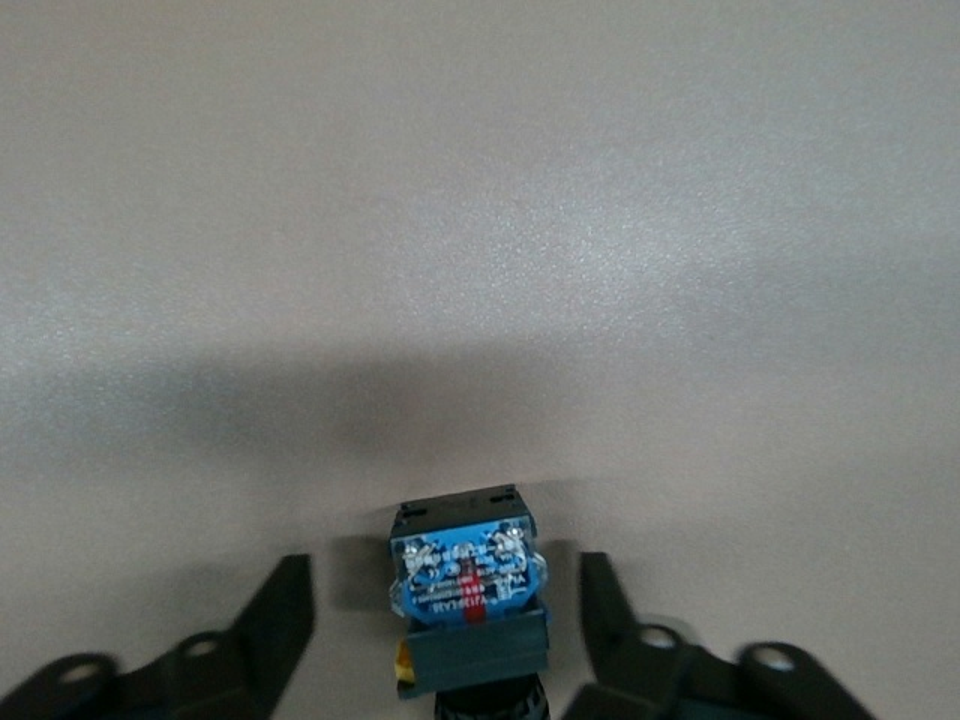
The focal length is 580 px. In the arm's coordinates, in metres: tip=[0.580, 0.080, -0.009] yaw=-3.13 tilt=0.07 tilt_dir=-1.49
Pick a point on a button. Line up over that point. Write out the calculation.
Button: pixel (461, 591)
Going straight down, the gripper lands at: (445, 573)
Offset right in the picture ≈ 0.005 m
Offset up in the picture ≈ 0.007 m (measured parallel to the ground, though from here the point appears below the landing spot)
Picture right, in the arm's axes = (cos(yaw), sin(yaw)) = (cos(-3.13), sin(-3.13)) = (-1.000, -0.012)
Picture up, in the arm's axes = (-sin(yaw), cos(yaw)) = (0.012, -1.000)
Move = offset right * picture right + offset up * picture up = 0.005 * (-1.000, -0.012) + 0.007 * (0.012, -1.000) = (-0.005, -0.007) m
New position = tip + move = (0.580, 0.080) + (-0.005, -0.007) = (0.575, 0.073) m
Distance to move = sqrt((-0.005)^2 + (-0.007)^2) = 0.009 m
Lined up before moving (within 0.02 m)? 0.009 < 0.02, so yes
